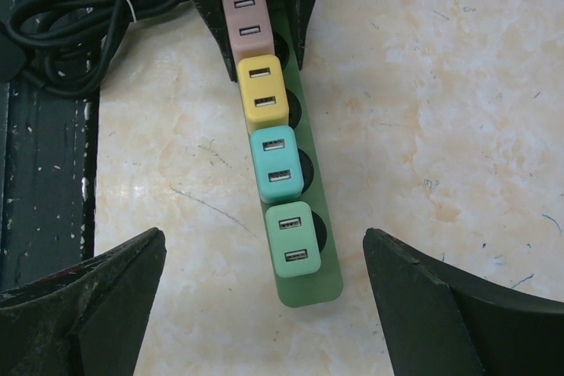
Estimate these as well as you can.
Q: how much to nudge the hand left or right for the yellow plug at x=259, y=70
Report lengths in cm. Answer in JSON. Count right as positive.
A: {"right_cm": -0.5}
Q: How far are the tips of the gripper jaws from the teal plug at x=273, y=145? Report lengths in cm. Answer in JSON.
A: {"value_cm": 6.6}
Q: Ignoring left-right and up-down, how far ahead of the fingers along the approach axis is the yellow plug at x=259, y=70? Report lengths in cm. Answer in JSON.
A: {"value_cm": 10.1}
